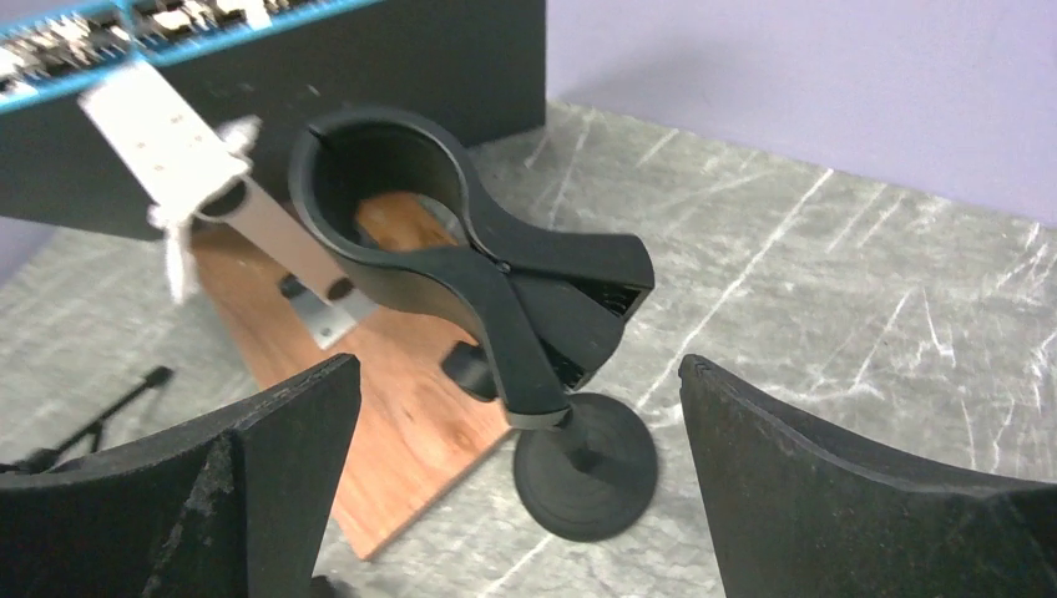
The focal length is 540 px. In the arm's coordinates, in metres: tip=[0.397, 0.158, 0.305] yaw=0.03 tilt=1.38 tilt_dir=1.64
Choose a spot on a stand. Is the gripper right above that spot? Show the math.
Stand: pixel (541, 289)
Spot straight below the gripper: (517, 364)
Error right in the picture ≈ 0.008 m
Error up in the picture ≈ 0.016 m
Picture right, in the arm's axes = (cos(yaw), sin(yaw)) = (cos(0.03), sin(0.03)) = (1.000, 0.030)
Picture up, in the arm's axes = (-sin(yaw), cos(yaw)) = (-0.030, 1.000)
Move = error right * picture right + error up * picture up = 0.008 * (1.000, 0.030) + 0.016 * (-0.030, 1.000) = (0.008, 0.016) m
New position = tip + move = (0.397, 0.158) + (0.008, 0.016) = (0.405, 0.174) m
Distance to move = sqrt(0.008^2 + 0.016^2) = 0.018 m
Lined up (within 0.02 m)? 0.018 < 0.02, so yes
